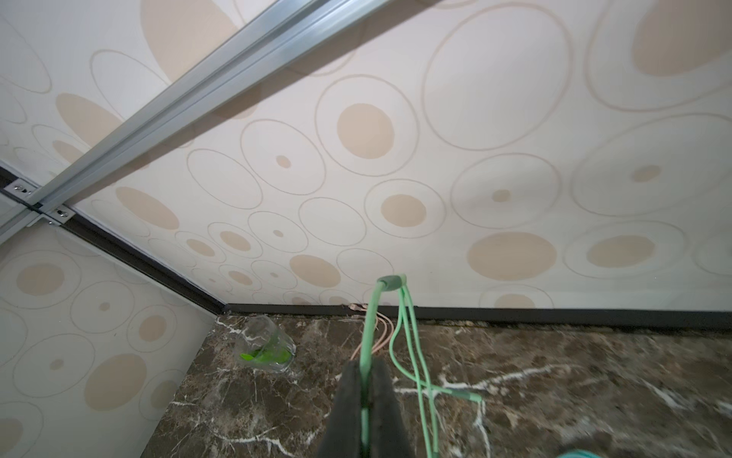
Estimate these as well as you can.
Question: the camera and the spot at [650, 428] more than 10 centimeters apart?
A. Yes
B. No
Answer: A.

Question: Give me the depth of the spot at [132, 121].
A. 51.3 centimeters
B. 26.1 centimeters
Answer: B.

Question: Hey, which is nearer the camera, the spot at [241, 265] or the spot at [138, 70]?
A. the spot at [138, 70]
B. the spot at [241, 265]
Answer: A.

Question: How much further from the camera does the spot at [662, 229] appear to be than the spot at [638, 21]?
A. 10.1 centimeters
B. 43.3 centimeters
C. 20.9 centimeters
Answer: A.

Question: If I'm looking through this camera, how far away is the spot at [150, 44]?
A. 12.6 centimeters
B. 42.9 centimeters
C. 79.3 centimeters
D. 23.2 centimeters
Answer: D.

Question: Length of the straight line joining the spot at [638, 21] and the spot at [662, 229]?
A. 51.0 centimeters
B. 32.4 centimeters
C. 20.6 centimeters
Answer: C.

